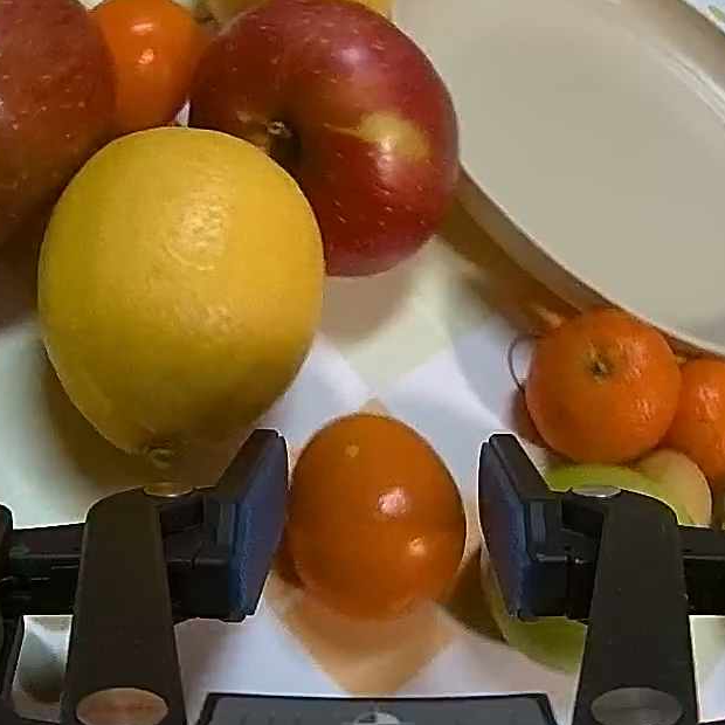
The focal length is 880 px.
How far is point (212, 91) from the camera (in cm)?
19.5
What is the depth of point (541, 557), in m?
0.104
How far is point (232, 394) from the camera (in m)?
0.152
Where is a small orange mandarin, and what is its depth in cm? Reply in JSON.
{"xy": [380, 539], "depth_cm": 15.5}
